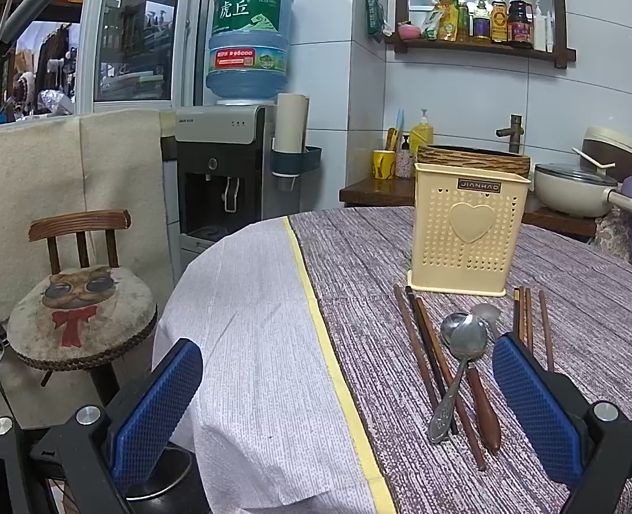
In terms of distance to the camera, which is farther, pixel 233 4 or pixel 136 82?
pixel 136 82

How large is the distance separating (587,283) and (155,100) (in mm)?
1227

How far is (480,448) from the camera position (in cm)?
20.6

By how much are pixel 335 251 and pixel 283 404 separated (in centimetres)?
34.2

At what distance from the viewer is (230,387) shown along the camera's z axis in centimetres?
27.4

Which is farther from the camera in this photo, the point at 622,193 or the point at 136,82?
the point at 136,82

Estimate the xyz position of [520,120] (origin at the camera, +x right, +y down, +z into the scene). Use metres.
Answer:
(0.744, -0.496, 1.097)

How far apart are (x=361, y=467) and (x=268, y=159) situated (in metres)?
0.901

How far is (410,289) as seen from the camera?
435mm

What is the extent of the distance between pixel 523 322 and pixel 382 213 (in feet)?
1.632

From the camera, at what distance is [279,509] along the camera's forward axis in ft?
0.671

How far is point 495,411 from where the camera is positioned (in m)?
0.241

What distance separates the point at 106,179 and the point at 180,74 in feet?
1.487

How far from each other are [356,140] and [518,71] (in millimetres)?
722

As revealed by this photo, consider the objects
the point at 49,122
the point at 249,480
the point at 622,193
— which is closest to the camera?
the point at 249,480

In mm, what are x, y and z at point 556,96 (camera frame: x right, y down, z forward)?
(921, -614, 1061)

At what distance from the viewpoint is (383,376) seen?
291 mm

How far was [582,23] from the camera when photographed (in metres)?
0.894

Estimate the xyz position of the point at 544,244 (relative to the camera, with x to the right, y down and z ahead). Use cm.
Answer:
(45.3, -2.0, 61.6)

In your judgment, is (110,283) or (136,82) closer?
(110,283)

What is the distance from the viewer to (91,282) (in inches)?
25.70

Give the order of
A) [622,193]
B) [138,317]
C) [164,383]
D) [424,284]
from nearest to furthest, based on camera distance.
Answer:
[164,383]
[424,284]
[138,317]
[622,193]

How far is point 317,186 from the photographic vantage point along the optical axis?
3.926ft
